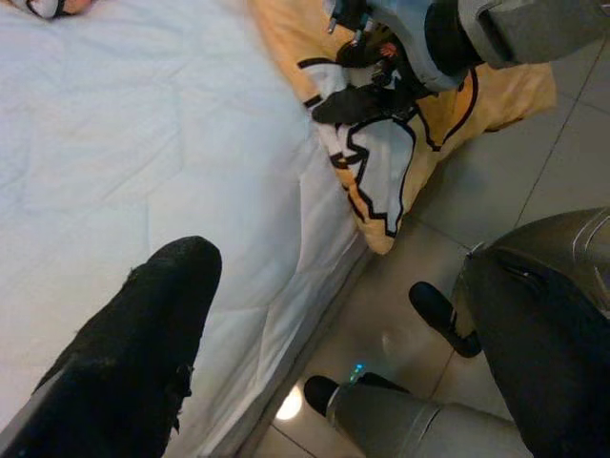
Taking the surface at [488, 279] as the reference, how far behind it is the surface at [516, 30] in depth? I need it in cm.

About 11.9 centimeters.

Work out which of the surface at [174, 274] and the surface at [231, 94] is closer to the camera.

The surface at [174, 274].

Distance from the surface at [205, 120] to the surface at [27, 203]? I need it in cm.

About 14.5 centimeters.

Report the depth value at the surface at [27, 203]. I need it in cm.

About 28.5 centimeters.

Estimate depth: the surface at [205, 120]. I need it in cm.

About 30.9 centimeters.

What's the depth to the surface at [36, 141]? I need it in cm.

About 30.3 centimeters.

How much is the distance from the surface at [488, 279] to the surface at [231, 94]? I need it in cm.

About 27.9 centimeters.

